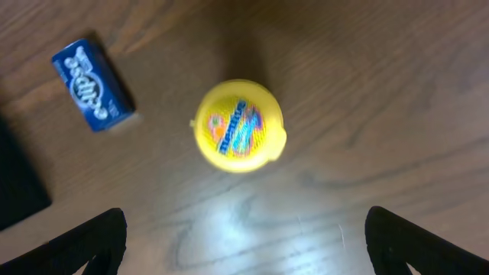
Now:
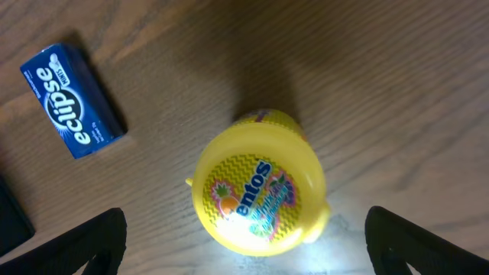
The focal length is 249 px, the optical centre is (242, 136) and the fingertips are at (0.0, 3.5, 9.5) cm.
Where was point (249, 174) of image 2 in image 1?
[232, 109]
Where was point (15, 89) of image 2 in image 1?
[40, 78]
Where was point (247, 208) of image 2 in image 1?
[232, 134]
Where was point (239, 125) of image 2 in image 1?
[225, 81]
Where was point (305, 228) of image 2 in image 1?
[270, 145]
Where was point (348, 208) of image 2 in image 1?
[311, 163]
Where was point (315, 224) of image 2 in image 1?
[277, 142]
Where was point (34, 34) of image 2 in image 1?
[60, 34]
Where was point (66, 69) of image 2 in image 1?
[90, 57]
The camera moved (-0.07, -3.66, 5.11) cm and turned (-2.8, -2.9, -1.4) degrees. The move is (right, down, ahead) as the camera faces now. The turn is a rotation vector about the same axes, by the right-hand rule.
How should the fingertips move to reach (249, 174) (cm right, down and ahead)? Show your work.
Same point in image 1: (232, 109)
Lens distortion: small
With the camera's turn undone = (232, 109) rotated by (2.8, 2.9, 1.4) degrees = (245, 97)
Disparity in y = 97 - 174 = -77 px
Pixels from centre = 97 - 136 = -39 px
Depth = (focal length · move down - pixels from centre · move ahead) / disparity = (249 · (-3.66) - (-39) · 5.11) / (-77) = (-911.34 - (-199.29)) / (-77) = -712.05 / (-77) = 9.2 cm
Right of the camera = (x - centre x) · depth / focal length = (249 - 242) · 9.2 / 249 = 0.3 cm
Down from the camera = (y - centre y) · depth / focal length = (174 - 136) · 9.2 / 249 = 1.4 cm
Offset = (right, down, depth) - fingertips = (0.3, 1.4, 9.2) - (0.0, 3.5, 9.5) = (0.3, -2.1, -0.3) cm
Between the fingers? no
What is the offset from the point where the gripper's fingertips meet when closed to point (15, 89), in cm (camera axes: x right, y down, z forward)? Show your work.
Same point in image 1: (40, 78)
Lens distortion: small
With the camera's turn undone = (40, 78) rotated by (2.8, 2.9, 1.4) degrees = (59, 63)
Disparity in x = 59 - 15 = 44 px
Pixels from centre = 59 - 242 = -183 px
Depth = (focal length · move right - pixels from centre · move ahead) / disparity = (249 · (-0.07) - (-183) · 5.11) / 44 = (-17.43 - (-935.13)) / 44 = 917.7 / 44 = 20.9 cm
Right of the camera ≈ -19.3 cm
Down from the camera ≈ -4.0 cm
Offset = (right, down, depth) - fingertips = (-19.3, -4.0, 20.9) - (0.0, 3.5, 9.5) = (-19.3, -7.5, 11.4) cm
Between the fingers? no
